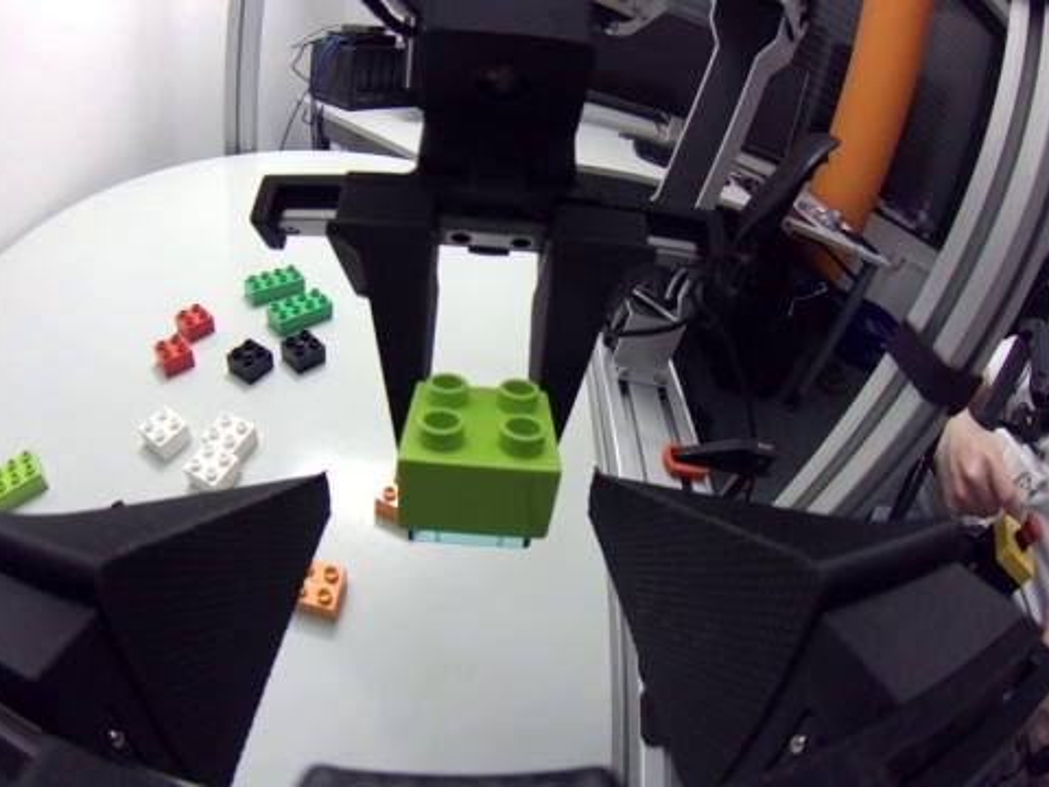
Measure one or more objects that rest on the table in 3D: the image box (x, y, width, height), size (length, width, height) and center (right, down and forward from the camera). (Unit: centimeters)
- white toy brick: [138, 407, 52, 52]; [3.6, 3.3, 2.2]; [-27.5, 3.9, 31.0] cm
- white toy brick: [203, 411, 55, 48]; [3.8, 2.6, 2.3]; [-21.7, 3.9, 32.9] cm

